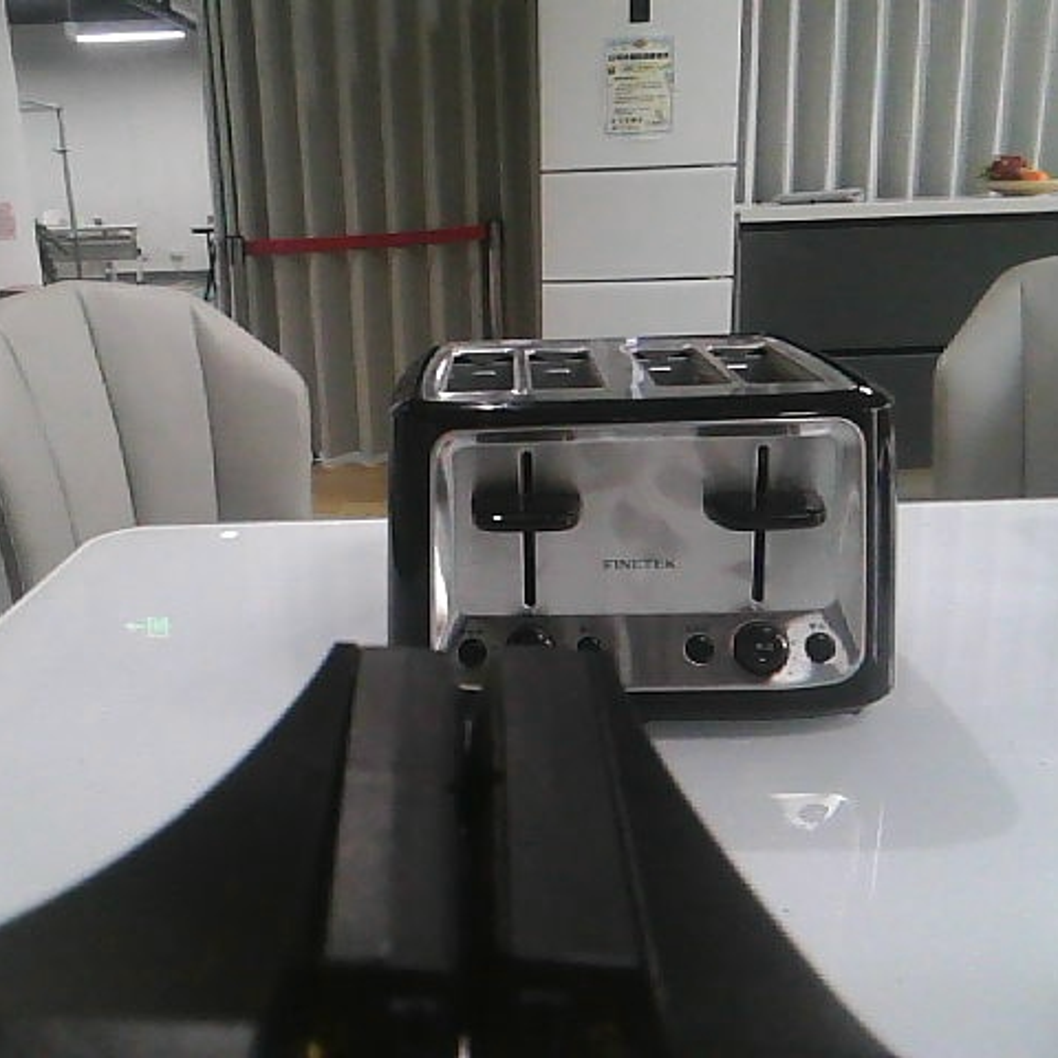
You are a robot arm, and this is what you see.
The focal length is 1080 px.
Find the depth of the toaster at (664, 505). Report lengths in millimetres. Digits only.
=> 534
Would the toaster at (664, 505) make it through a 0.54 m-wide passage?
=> Yes.
